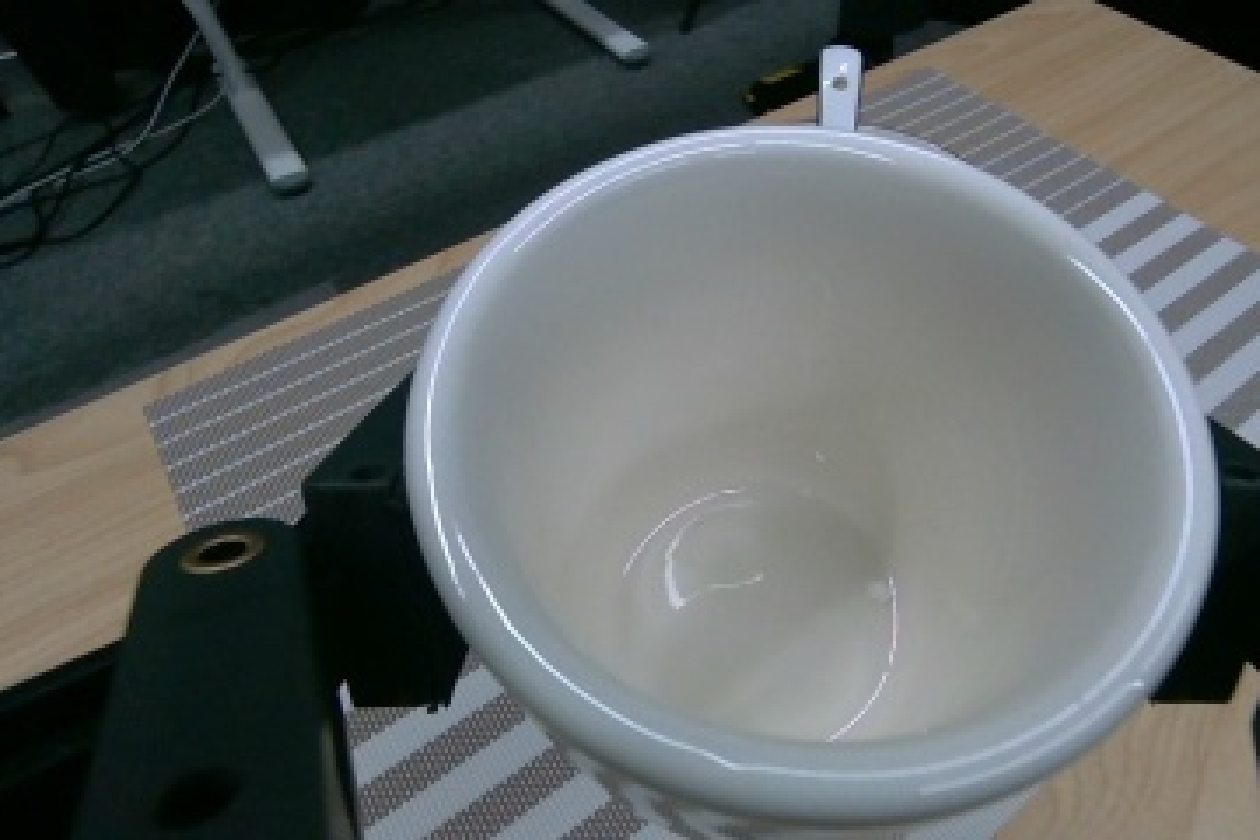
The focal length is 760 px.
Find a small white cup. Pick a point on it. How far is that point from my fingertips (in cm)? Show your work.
Where the fingertips would meet: pixel (751, 387), depth ≈ 10.8 cm
Small white cup: pixel (813, 477), depth ≈ 11.6 cm
Ahead = object depth - fingertip depth = 11.6 - 10.8 = 0.8 cm
Right of the fingertips ≈ 1.0 cm
Down from the fingertips ≈ 1.3 cm
Straight-line distance = √(ahead² + right² + down²) = √(0.8² + 1.0² + 1.3²) = 1.8 cm
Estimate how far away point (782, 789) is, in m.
0.056
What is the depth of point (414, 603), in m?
0.076
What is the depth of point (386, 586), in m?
0.075
